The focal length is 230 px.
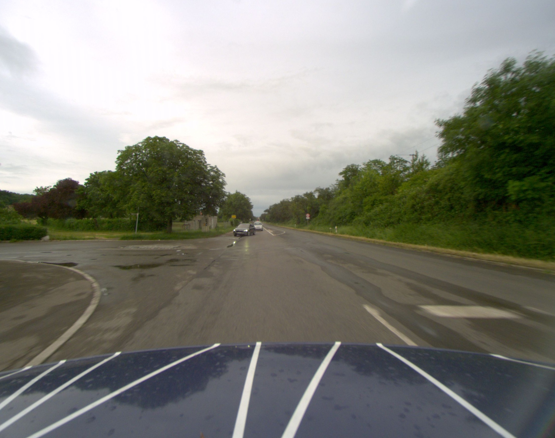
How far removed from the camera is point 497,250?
1134 cm

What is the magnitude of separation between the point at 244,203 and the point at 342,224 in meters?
33.8

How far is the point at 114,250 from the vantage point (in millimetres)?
13013

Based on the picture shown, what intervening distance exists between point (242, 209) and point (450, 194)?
51.9 m

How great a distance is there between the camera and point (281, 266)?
29.0 ft

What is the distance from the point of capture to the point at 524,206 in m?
11.2

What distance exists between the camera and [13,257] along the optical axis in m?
10.2

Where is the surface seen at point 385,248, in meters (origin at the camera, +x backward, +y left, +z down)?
(-15.97, -6.98, 1.95)

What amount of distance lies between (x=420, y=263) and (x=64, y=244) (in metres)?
21.7

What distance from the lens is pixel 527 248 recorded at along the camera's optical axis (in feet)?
32.6

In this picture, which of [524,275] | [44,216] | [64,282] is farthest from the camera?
[44,216]

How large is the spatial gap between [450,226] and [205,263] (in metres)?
15.4

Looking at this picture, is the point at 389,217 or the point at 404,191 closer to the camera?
the point at 389,217

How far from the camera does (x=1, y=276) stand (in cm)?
664

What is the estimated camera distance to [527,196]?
10.5 meters

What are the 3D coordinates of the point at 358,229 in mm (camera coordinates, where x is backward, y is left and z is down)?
(-25888, -8565, 1176)

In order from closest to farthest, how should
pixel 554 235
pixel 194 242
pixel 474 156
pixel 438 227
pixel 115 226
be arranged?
1. pixel 554 235
2. pixel 474 156
3. pixel 438 227
4. pixel 194 242
5. pixel 115 226

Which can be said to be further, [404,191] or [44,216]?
[44,216]

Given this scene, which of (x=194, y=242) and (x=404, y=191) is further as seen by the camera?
(x=404, y=191)

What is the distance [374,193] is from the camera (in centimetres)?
2961

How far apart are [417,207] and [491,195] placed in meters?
6.38

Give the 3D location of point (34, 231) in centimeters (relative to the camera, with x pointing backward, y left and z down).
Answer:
(-1574, 1781, 94)

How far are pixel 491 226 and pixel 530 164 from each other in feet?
10.1
